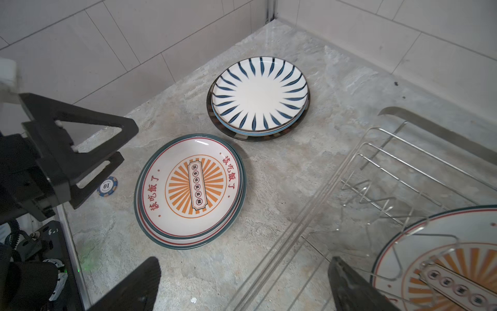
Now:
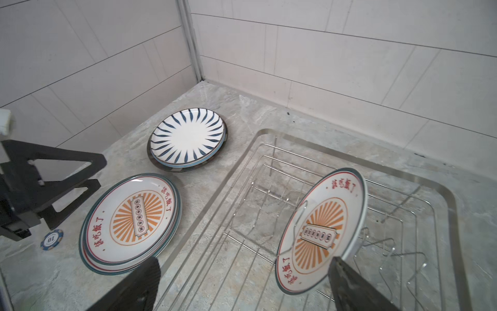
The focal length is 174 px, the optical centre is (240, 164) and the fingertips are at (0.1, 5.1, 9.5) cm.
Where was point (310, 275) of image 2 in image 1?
out of view
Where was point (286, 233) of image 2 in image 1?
[386, 257]
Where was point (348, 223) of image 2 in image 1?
out of view
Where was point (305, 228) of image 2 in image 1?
[431, 269]
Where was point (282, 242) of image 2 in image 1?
[377, 267]
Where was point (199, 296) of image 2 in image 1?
[260, 297]
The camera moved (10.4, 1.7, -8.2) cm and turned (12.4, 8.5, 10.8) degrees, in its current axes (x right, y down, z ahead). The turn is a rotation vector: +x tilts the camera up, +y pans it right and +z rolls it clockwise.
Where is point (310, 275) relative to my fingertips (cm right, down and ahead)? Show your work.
Same point in image 1: out of view, so can't triangulate
Depth by eye ≈ 20.7 cm
Right of the camera ≈ 8.3 cm
Down from the camera ≈ 12.2 cm
From the fingertips = (right, down, depth) - fingertips = (8.3, 12.2, 20.7) - (0.1, 5.1, 9.5) = (8.2, 7.1, 11.2) cm
If I closed now, would that point be between the fingertips? no
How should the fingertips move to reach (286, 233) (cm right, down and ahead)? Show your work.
Same point in image 1: (386, 257)
Lens distortion: small
Corrected for the turn = (386, 257) rotated by (-12.4, -8.5, -10.8) degrees = (379, 268)
Disparity in x = 379 - 286 = 93 px
Pixels from centre = 379 - 240 = 139 px
Depth = (focal length * move right - pixels from centre * move ahead) / disparity = (174 * 10.4 - 139 * (-8.2)) / 93 = (1809.6 - (-1139.8)) / 93 = 2949.4 / 93 = 31.7 cm
Right of the camera ≈ 8.4 cm
Down from the camera ≈ 11.6 cm
From the fingertips = (right, down, depth) - fingertips = (8.4, 11.6, 31.7) - (0.1, 5.1, 9.5) = (8.3, 6.5, 22.2) cm
If I closed now, would that point be between the fingertips? no
